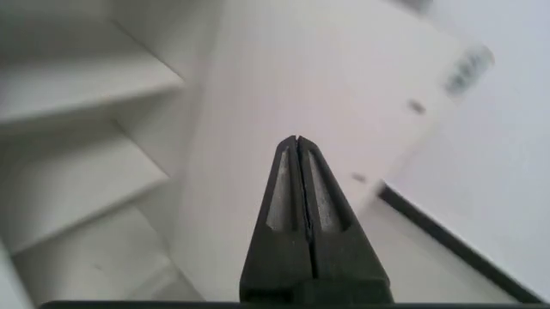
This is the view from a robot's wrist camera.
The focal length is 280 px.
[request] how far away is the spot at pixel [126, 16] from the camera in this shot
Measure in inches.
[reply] Maybe 15.1 in.
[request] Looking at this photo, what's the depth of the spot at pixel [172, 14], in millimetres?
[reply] I'd say 347 mm.
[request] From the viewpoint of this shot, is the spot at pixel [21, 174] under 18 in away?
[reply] Yes
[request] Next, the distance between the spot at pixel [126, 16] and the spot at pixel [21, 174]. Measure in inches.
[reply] Roughly 9.4 in in a straight line.
